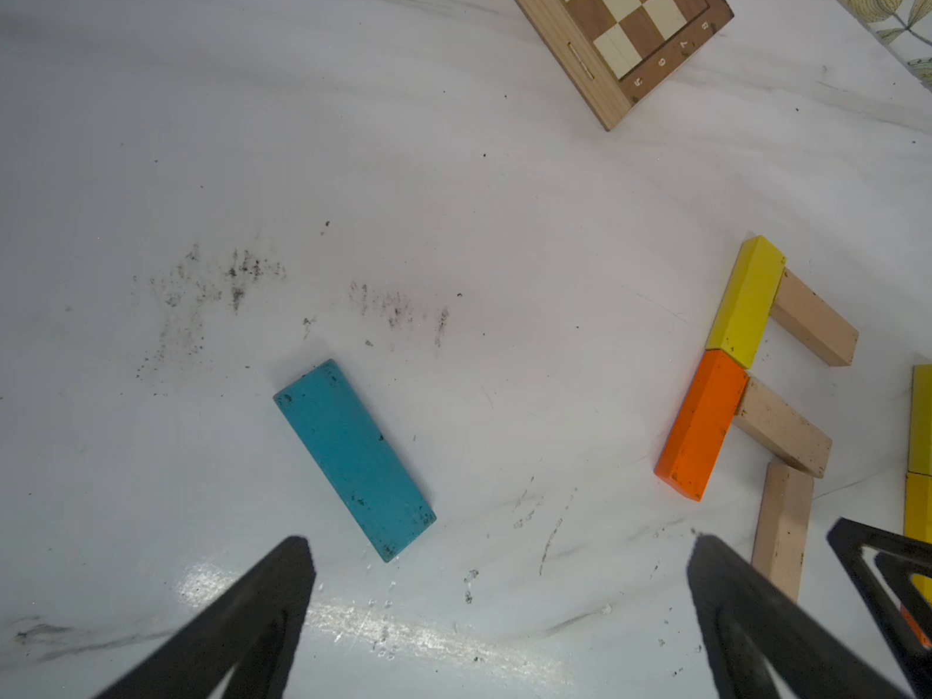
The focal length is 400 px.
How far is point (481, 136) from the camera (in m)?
0.238
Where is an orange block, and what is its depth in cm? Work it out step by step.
Location: (691, 452)
Edges: (676, 489), (729, 355)
Size in pixels = sqrt((729 - 676)^2 + (489 - 355)^2) = 144 px
Real size ≈ 9.0 cm
Depth = focal length * real size / size in pixels = 400 * 9.0 / 144 = 25.0 cm
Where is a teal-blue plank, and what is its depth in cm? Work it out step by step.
Location: (325, 412)
Edges: (302, 377), (411, 541)
Size in pixels = sqrt((411 - 302)^2 + (541 - 377)^2) = 197 px
Real size ≈ 8.8 cm
Depth = focal length * real size / size in pixels = 400 * 8.8 / 197 = 17.9 cm
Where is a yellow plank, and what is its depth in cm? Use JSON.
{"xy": [926, 491], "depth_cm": 32.1}
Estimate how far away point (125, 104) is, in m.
0.182
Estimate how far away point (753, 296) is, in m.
0.278
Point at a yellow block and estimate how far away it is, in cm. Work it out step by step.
Location: (757, 273)
Edges: (729, 354), (769, 242)
Size in pixels = sqrt((769 - 729)^2 + (354 - 242)^2) = 119 px
Real size ≈ 8.7 cm
Depth = focal length * real size / size in pixels = 400 * 8.7 / 119 = 29.2 cm
